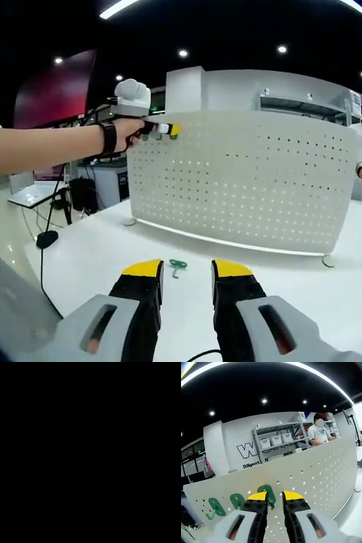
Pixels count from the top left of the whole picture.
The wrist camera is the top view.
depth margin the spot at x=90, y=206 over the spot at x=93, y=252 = 202cm
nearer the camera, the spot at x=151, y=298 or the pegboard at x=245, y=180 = The spot at x=151, y=298
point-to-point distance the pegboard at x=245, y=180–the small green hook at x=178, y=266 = 27cm
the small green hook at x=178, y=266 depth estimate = 34cm
